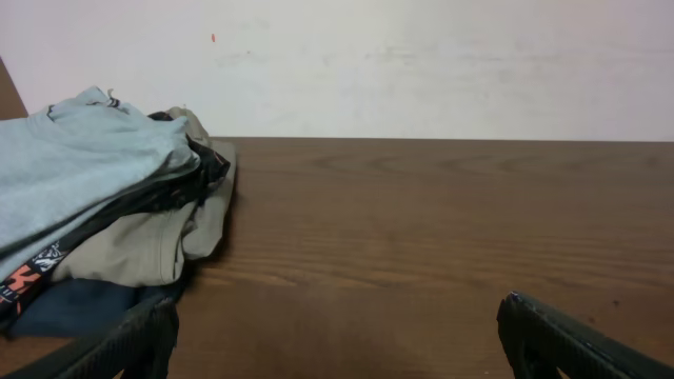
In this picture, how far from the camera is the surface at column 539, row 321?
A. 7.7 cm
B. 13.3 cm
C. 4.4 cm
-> A.
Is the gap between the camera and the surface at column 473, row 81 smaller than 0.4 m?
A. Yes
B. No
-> B.
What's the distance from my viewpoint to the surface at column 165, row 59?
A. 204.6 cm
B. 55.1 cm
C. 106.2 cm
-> B.
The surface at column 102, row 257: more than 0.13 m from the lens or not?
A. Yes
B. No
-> A.
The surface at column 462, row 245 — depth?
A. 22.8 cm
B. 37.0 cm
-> B.
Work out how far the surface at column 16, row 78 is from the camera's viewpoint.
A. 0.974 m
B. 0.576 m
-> B.
